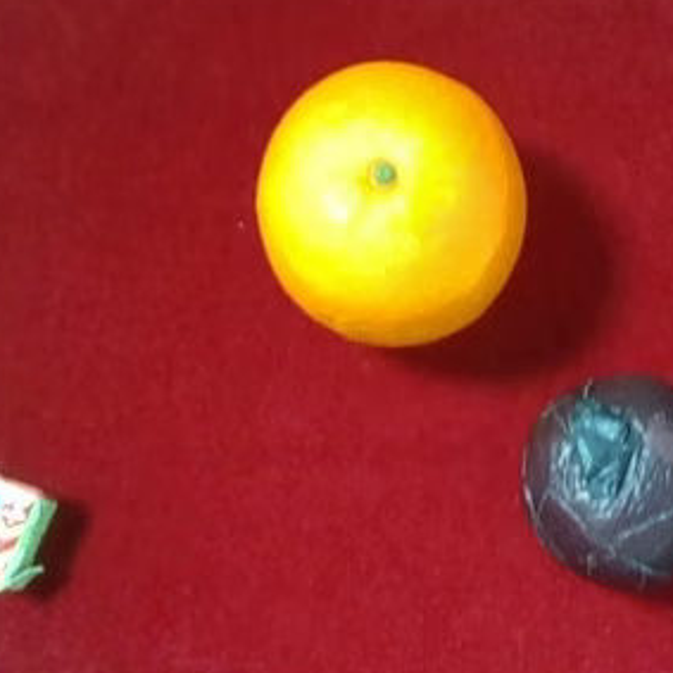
<question>Which side edge of the image does the orange at <391, 184> manage to be nearer to than the dark brown ball, left or right?</question>
<answer>Left</answer>
<question>Discarding the one that sits higher in the picture, which of the dark brown ball or the orange at <391, 184> is kept?</question>
<answer>The dark brown ball</answer>
<question>For someone standing behind the camera and facing the same way, is the dark brown ball to their left or right of the orange at <391, 184>?</question>
<answer>Right</answer>
